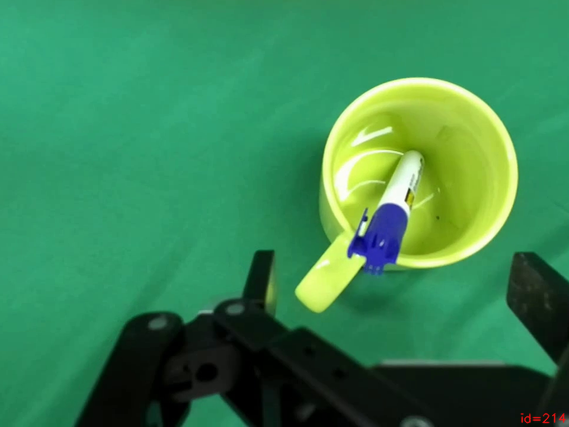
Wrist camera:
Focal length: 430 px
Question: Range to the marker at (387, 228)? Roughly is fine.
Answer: That's 17 cm.

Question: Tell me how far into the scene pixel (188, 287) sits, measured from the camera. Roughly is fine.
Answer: About 28 cm from the camera.

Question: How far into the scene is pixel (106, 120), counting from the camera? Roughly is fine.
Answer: Pixel (106, 120) sits about 30 cm away.

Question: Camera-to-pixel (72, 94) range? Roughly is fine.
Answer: About 30 cm.

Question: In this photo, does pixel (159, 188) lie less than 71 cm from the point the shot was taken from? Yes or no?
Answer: Yes

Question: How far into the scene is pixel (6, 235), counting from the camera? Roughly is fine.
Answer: About 29 cm from the camera.

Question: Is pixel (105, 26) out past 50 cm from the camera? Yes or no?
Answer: No

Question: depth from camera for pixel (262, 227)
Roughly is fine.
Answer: Around 28 cm.

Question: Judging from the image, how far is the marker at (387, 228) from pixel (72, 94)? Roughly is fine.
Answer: That's roughly 24 cm.

